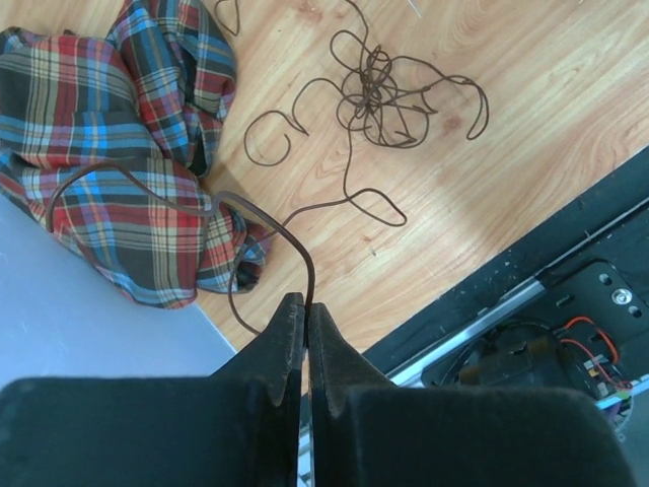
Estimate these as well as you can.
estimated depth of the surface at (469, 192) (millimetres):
397
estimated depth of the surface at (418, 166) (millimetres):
407
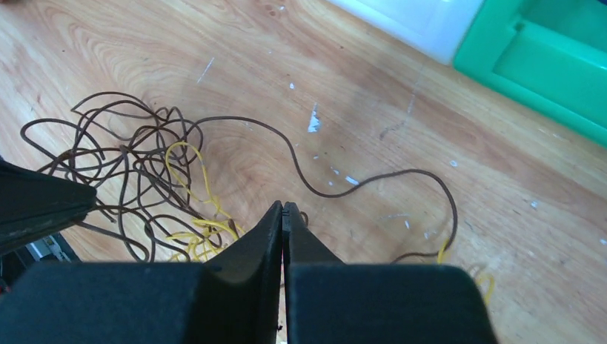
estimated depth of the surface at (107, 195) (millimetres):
271
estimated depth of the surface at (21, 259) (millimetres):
310
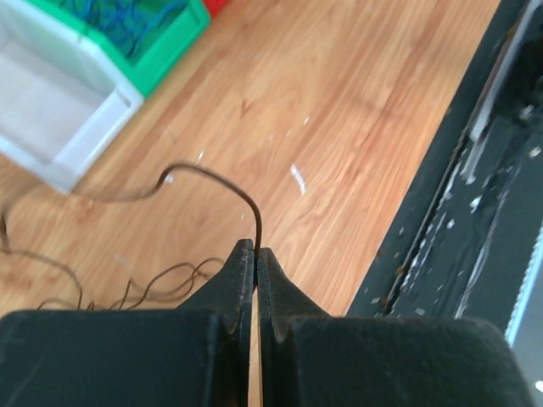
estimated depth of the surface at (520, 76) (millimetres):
475
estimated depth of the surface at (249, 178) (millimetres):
388
